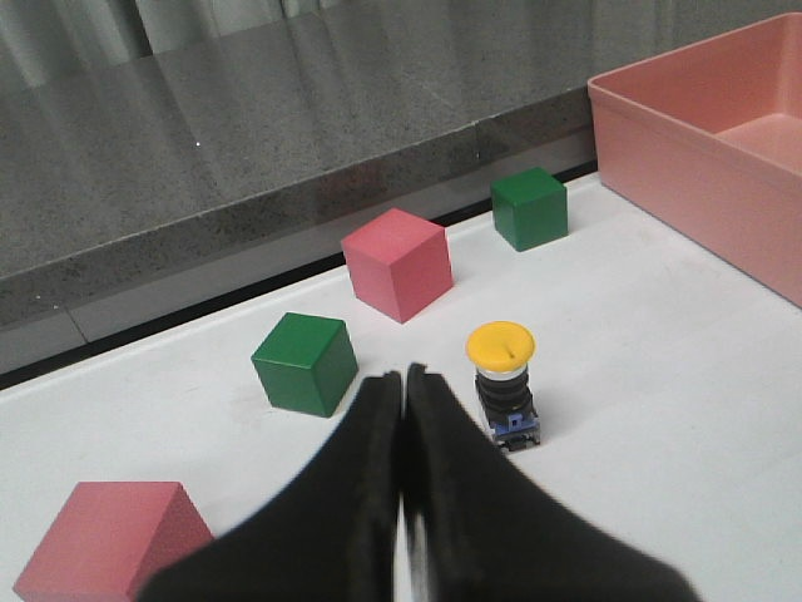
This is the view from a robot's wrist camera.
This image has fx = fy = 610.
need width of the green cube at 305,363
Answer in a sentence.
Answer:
The estimated width of the green cube at 305,363 is 7.4 centimeters.
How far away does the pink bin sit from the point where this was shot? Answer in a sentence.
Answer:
The camera is separated from the pink bin by 61.4 centimeters.
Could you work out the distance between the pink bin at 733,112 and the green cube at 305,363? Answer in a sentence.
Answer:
The actual distance between the pink bin at 733,112 and the green cube at 305,363 is close to 49.8 centimeters.
